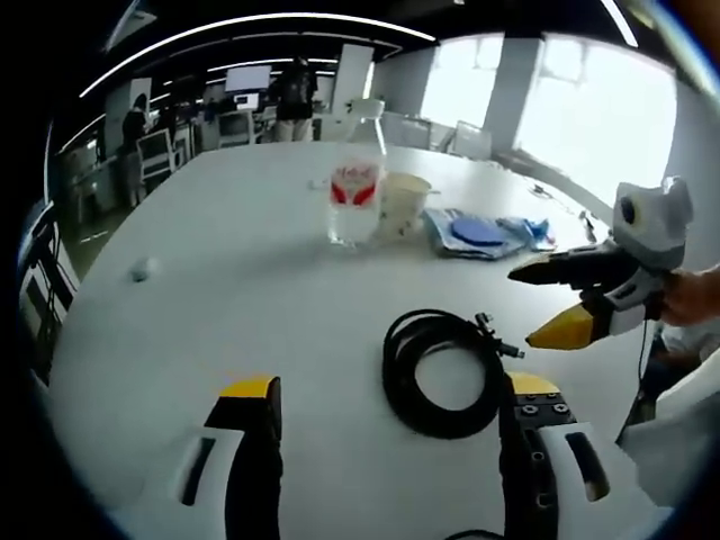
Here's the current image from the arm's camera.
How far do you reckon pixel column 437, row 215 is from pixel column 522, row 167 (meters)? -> about 2.230 m
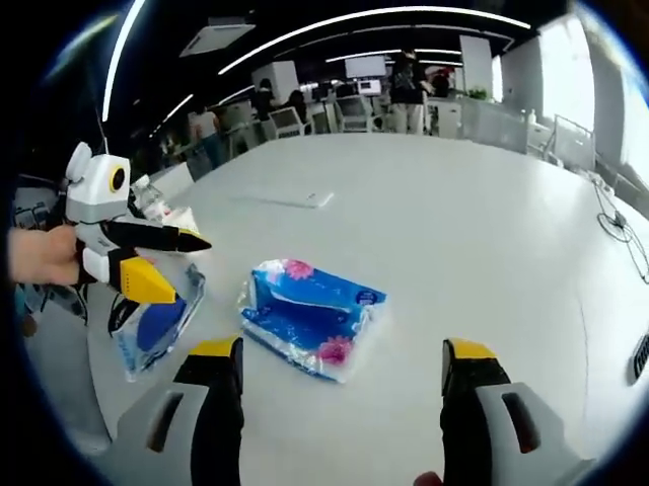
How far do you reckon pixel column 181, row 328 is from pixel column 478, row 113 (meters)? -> about 2.022 m
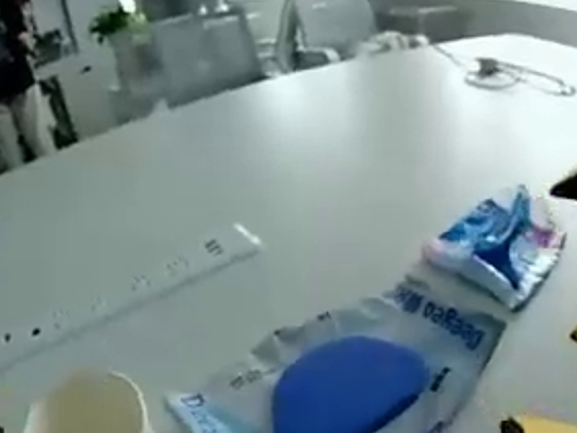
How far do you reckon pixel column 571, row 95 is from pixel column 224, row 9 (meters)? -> about 1.568 m
